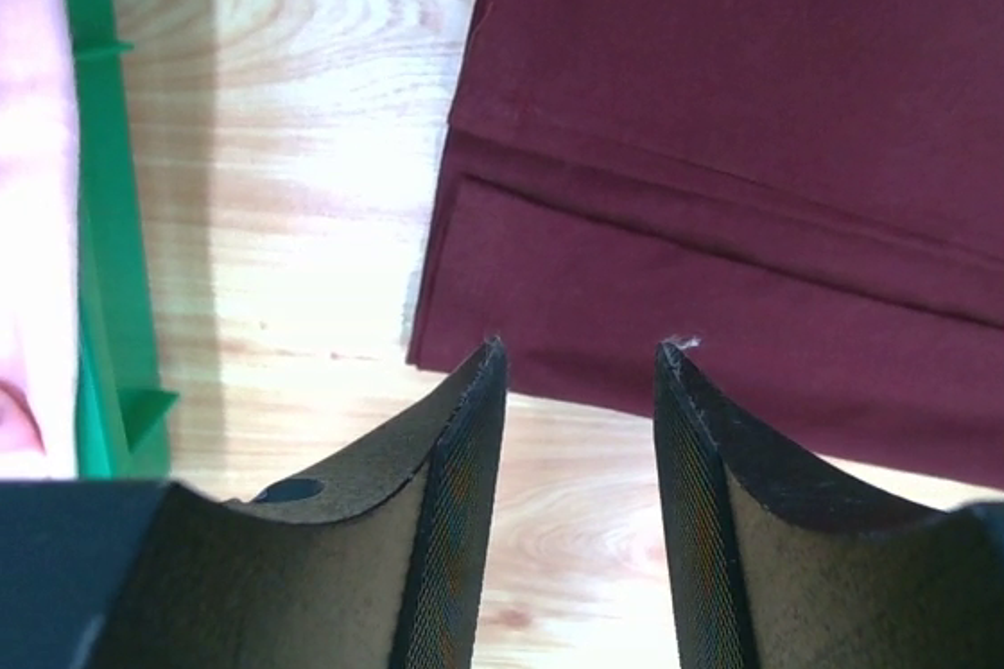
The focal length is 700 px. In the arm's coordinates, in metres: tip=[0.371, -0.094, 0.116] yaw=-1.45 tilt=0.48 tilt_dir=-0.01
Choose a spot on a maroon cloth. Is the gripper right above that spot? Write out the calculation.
Maroon cloth: at (796, 106)
Where the gripper would land: (563, 214)
Error right in the picture ≈ 0.078 m
Error up in the picture ≈ 0.037 m
Picture right, in the arm's axes = (cos(yaw), sin(yaw)) = (cos(-1.45), sin(-1.45)) = (0.121, -0.993)
Picture up, in the arm's axes = (-sin(yaw), cos(yaw)) = (0.993, 0.121)
Move = error right * picture right + error up * picture up = 0.078 * (0.121, -0.993) + 0.037 * (0.993, 0.121) = (0.046, -0.073) m
Goal = tip + move = (0.371, -0.094) + (0.046, -0.073) = (0.417, -0.167) m
Distance to move = sqrt(0.046^2 + (-0.073)^2) = 0.086 m
Lined up (within 0.02 m)? 0.086 >= 0.02, so no
